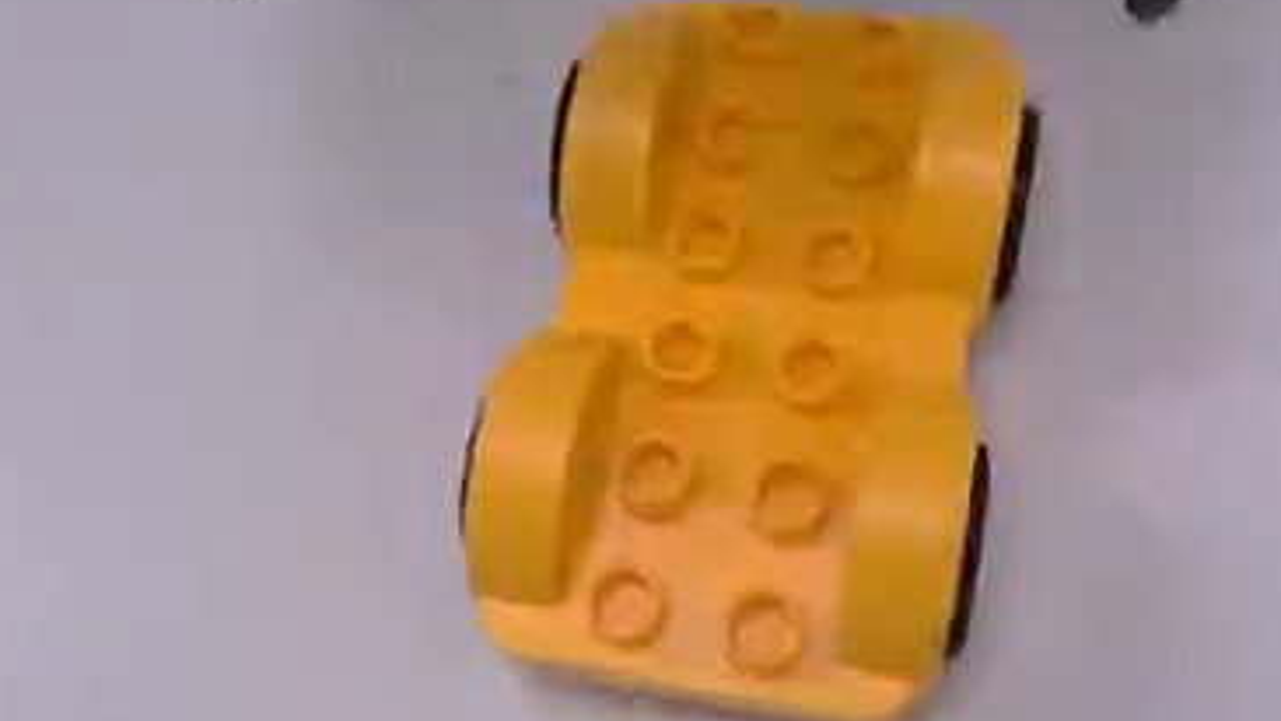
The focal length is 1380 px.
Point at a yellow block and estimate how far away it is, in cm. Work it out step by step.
Position in the image: (729, 467)
Opposite edges: (551, 327), (964, 384)
Apparent size = √((964 − 551)² + (384 − 327)²) = 417 px
True size ≈ 4.9 cm
Distance from the camera = focal length × true size ÷ apparent size = 1380 × 4.9 ÷ 417 = 16.2 cm
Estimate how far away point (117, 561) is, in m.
0.191
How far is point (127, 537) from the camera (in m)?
0.193
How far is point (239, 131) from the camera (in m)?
0.219
